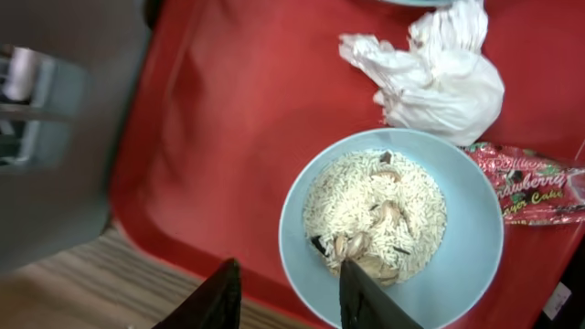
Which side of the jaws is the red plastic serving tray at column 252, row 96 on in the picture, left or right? Left.
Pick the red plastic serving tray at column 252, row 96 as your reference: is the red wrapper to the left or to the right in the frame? Right.
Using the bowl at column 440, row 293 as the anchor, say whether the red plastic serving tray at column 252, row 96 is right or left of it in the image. Left.
